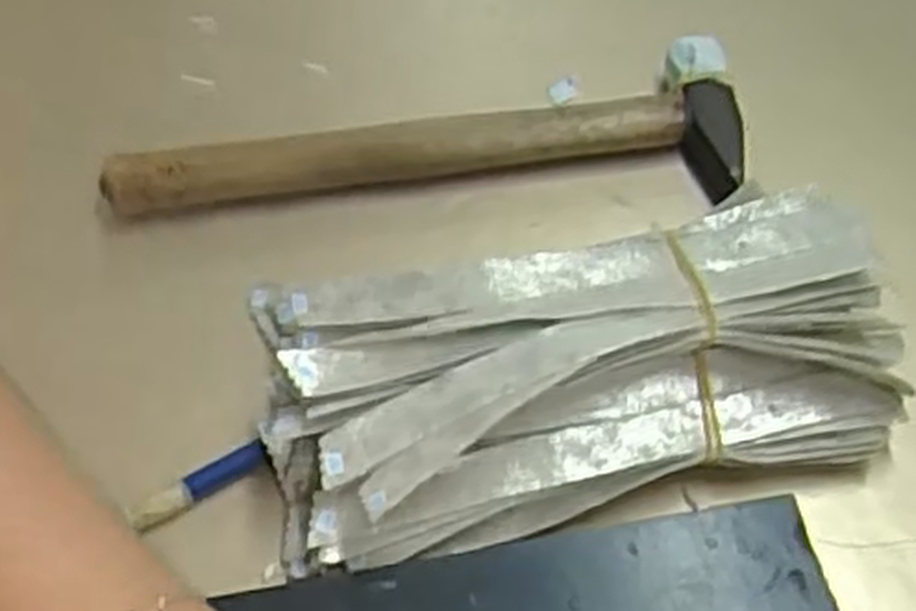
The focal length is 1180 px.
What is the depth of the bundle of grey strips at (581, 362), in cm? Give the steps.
Opposite edges: (263, 441), (894, 324)
Physical size ≈ 22.1 cm
Size in the image = √((894 − 263)² + (441 − 324)²) = 642 px
Depth = focal length × physical size ÷ size in the image = 1180 × 22.1 ÷ 642 = 40.6 cm
